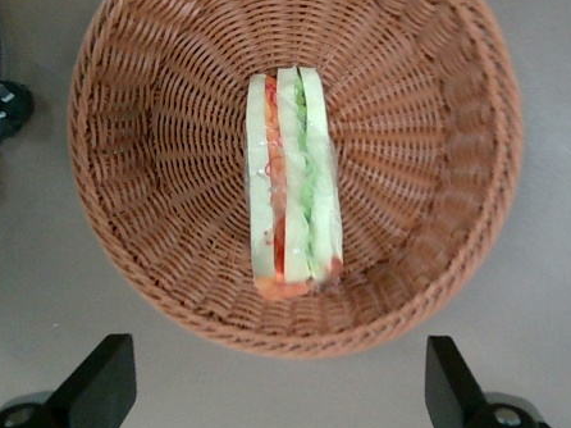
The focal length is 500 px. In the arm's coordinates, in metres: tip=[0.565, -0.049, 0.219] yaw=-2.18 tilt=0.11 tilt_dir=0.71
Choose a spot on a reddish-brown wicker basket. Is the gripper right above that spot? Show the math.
Reddish-brown wicker basket: at (164, 49)
Spot straight below the gripper: (318, 253)
Gap right in the image: about -0.119 m
Gap up in the image: about 0.122 m
Image right, in the arm's axes = (cos(yaw), sin(yaw)) = (cos(-2.18), sin(-2.18)) = (-0.572, -0.820)
Image up, in the arm's axes = (-sin(yaw), cos(yaw)) = (0.820, -0.572)
Move = gap right * image right + gap up * image up = -0.119 * (-0.572, -0.820) + 0.122 * (0.820, -0.572) = (0.168, 0.028) m
Goal = tip + move = (0.565, -0.049) + (0.168, 0.028) = (0.733, -0.021) m
Length of the move = sqrt(0.168^2 + 0.028^2) = 0.170 m
Lined up (within 0.02 m)? 0.170 >= 0.02, so no
